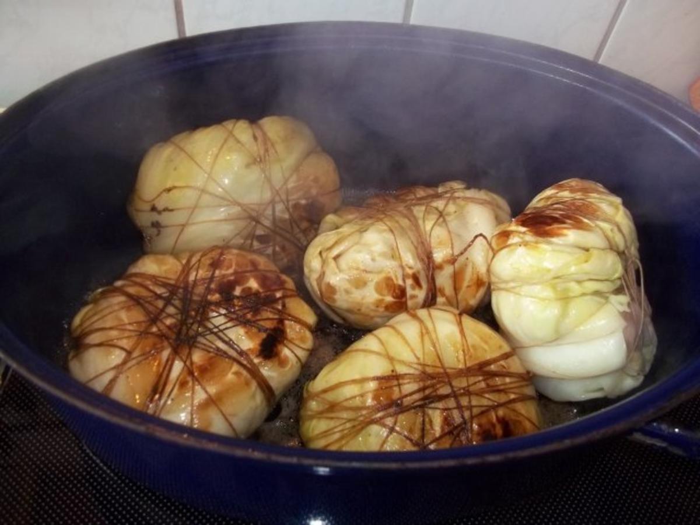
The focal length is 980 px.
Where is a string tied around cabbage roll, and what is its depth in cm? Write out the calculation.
Location: (195, 339)
Edges: (73, 342), (312, 337)
Size in the image = sqrt((312 - 73)**2 + (342 - 337)**2) = 239 px
Physical size ~ 10.5 cm
Distance = focal length * physical size / size in the image = 980 * 10.5 / 239 = 43.1 cm
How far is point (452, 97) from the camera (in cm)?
50.2
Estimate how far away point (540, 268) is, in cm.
42.4
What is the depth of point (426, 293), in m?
0.46
